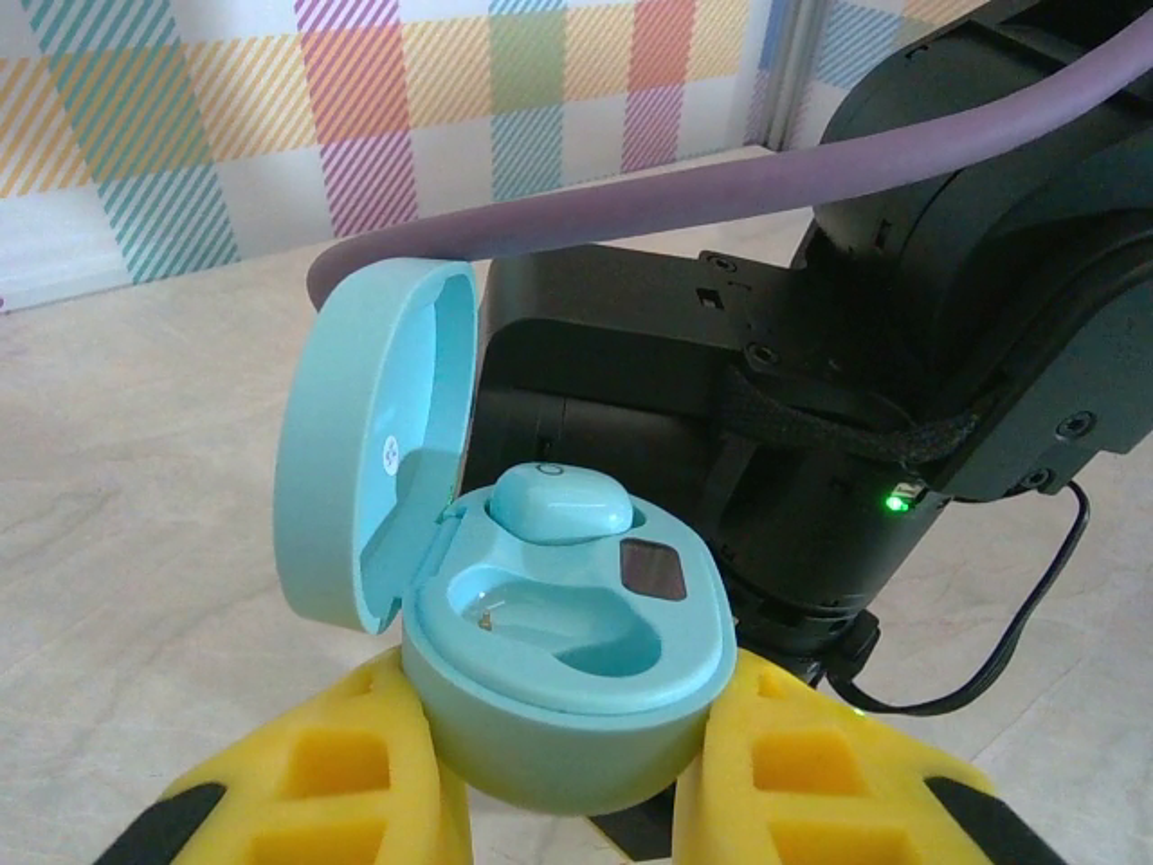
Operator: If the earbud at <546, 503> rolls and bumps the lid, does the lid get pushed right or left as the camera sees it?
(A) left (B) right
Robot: A
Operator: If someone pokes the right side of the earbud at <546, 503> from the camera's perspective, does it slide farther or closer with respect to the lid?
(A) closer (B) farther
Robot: A
